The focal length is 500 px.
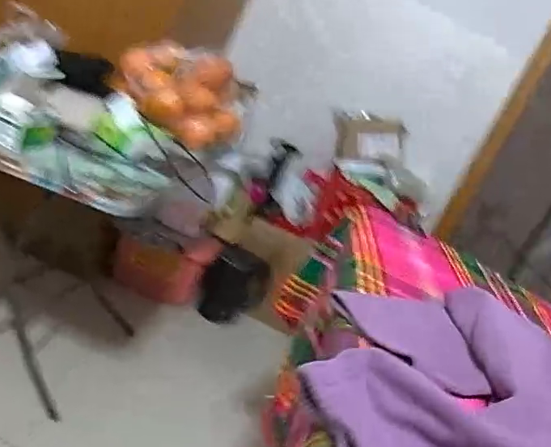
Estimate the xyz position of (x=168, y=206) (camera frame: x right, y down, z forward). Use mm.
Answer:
(-330, -63, 1540)

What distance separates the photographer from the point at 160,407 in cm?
113.5

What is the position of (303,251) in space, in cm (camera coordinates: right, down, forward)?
(8.6, 9.0, 157.8)

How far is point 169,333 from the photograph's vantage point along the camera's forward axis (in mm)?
1423

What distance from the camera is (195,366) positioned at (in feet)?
4.355

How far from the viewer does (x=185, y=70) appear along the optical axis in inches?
41.79

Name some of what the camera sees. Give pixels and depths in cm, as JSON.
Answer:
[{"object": "cluttered folding table", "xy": [40, 153], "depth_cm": 77.9}]

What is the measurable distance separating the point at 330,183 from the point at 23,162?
1010 mm

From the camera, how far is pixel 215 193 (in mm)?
1585

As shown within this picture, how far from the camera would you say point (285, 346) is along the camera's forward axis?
1587 mm

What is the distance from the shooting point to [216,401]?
1232 millimetres

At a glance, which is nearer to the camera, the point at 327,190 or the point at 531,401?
the point at 531,401

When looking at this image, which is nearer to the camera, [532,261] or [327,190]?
[327,190]

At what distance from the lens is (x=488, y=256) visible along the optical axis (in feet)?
6.577

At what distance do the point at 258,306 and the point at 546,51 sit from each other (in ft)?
4.429

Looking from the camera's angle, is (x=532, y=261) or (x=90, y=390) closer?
(x=90, y=390)

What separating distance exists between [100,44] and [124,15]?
0.097 meters

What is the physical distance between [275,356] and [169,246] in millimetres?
474
